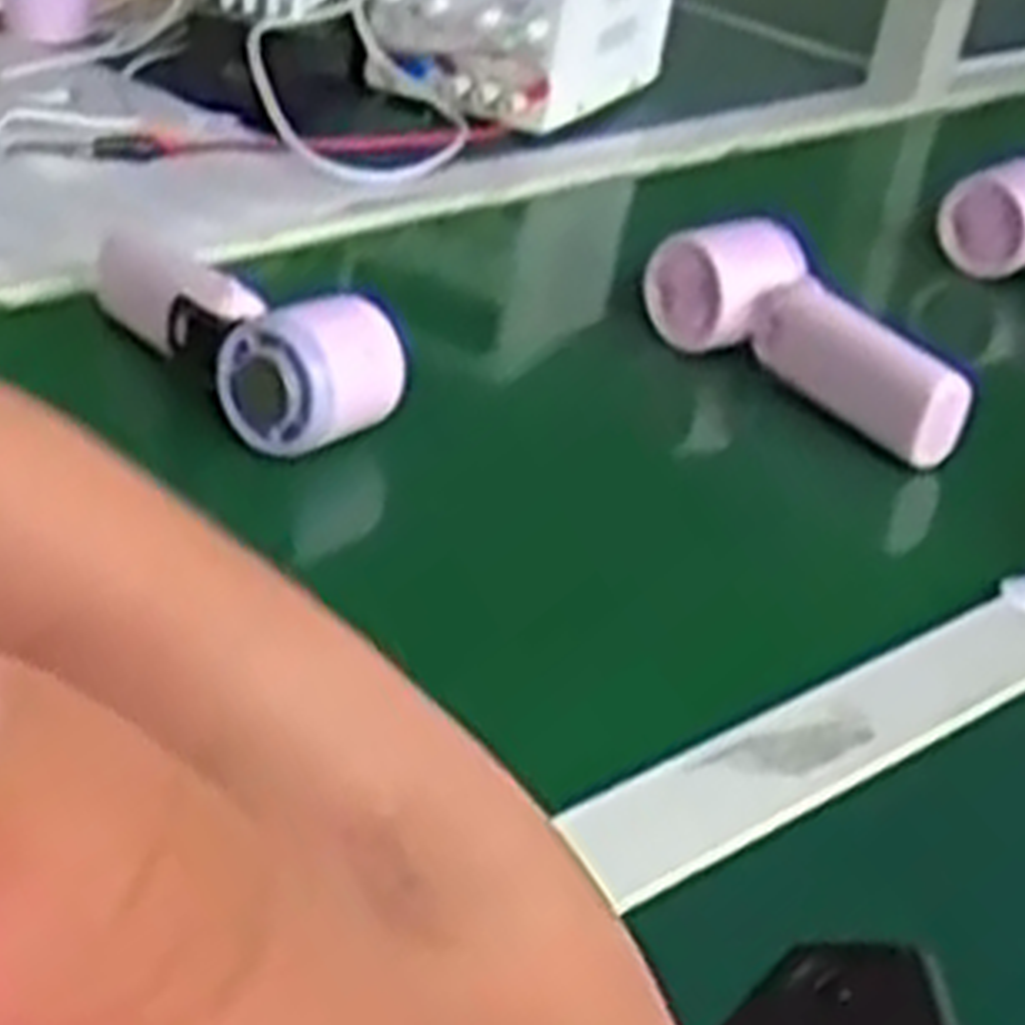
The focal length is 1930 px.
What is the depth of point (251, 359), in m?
0.79
